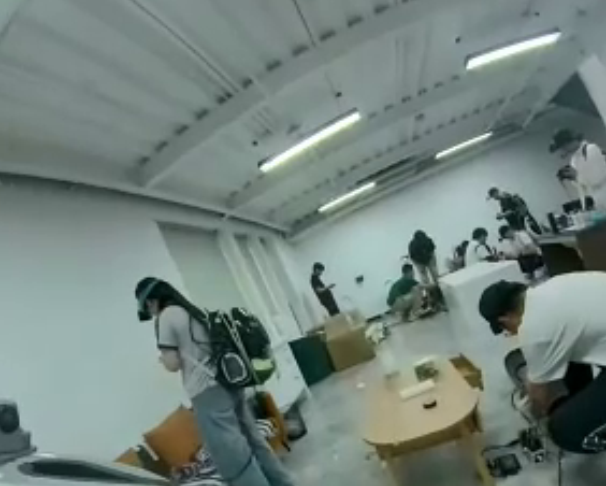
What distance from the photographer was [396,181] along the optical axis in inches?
222.76

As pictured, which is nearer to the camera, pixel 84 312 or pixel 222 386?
pixel 222 386

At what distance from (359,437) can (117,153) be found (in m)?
3.12

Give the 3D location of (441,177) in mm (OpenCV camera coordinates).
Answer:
(2325, -1183, 5564)

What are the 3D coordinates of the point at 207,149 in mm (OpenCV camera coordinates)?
(-974, -1007, 3444)

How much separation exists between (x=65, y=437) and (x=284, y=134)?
3.61m

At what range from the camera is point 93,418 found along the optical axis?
150.9 cm

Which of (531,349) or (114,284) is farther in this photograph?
(114,284)

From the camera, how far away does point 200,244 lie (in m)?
4.22

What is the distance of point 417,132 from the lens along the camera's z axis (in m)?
5.30

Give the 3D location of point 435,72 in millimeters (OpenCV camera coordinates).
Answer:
(1529, -2069, 3788)

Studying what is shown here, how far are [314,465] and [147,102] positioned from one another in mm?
2974

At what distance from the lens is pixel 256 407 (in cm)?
218.2

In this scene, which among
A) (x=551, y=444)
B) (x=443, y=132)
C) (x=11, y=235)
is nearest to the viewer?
(x=551, y=444)

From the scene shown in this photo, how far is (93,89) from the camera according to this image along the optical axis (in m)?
2.01

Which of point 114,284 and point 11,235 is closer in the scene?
point 11,235

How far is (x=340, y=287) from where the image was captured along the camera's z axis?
5.53m

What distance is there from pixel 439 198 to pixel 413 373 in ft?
14.64

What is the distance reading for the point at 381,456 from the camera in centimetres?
107.8

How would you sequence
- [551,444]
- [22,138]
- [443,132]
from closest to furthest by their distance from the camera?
[551,444] → [22,138] → [443,132]

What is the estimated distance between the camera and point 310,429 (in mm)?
2555

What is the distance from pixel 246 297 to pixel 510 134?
536.5 centimetres

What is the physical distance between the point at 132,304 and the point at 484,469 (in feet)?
8.39
